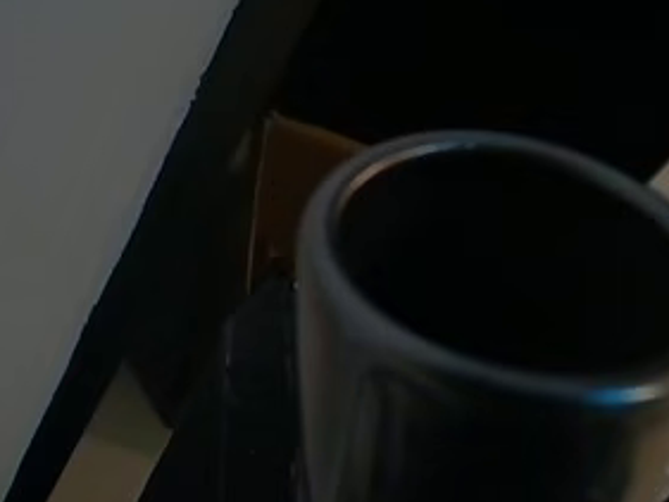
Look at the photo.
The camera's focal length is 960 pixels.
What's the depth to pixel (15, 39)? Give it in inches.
~9.8 in
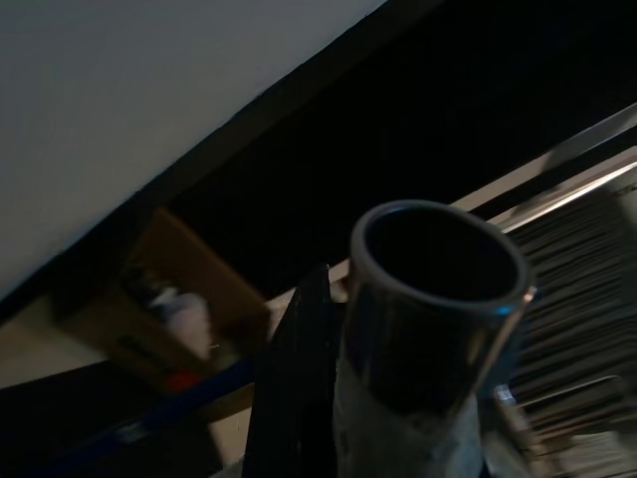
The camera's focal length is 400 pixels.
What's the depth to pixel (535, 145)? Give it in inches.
~34.4 in
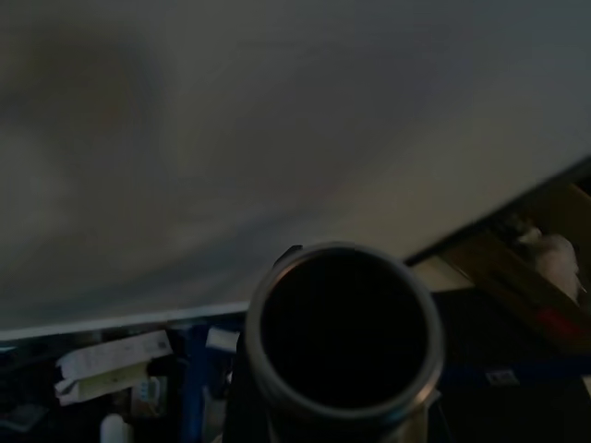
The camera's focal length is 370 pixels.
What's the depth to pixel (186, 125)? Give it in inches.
~6.5 in
